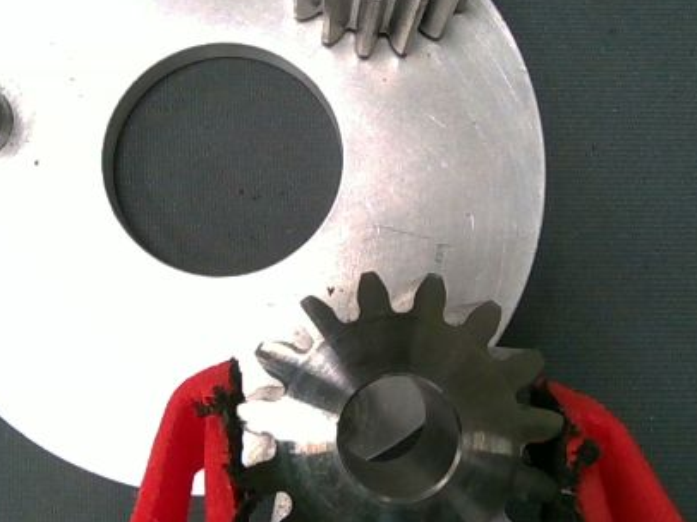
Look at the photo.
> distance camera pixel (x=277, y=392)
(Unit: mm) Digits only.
86
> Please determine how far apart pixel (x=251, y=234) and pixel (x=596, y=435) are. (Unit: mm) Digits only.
80
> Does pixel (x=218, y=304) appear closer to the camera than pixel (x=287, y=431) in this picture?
Nope.
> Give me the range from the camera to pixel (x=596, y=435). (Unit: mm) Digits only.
83
